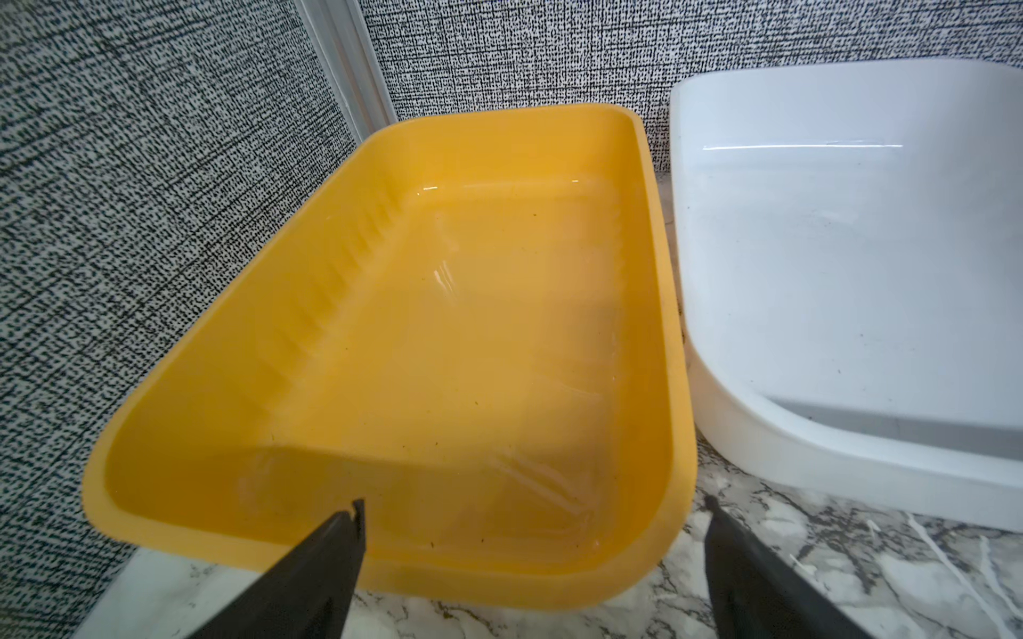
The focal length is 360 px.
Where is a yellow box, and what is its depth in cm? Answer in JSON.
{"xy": [435, 358], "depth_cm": 23.5}
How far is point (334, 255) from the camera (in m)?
0.271
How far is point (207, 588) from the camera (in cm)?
17.3
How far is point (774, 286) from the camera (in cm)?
24.6
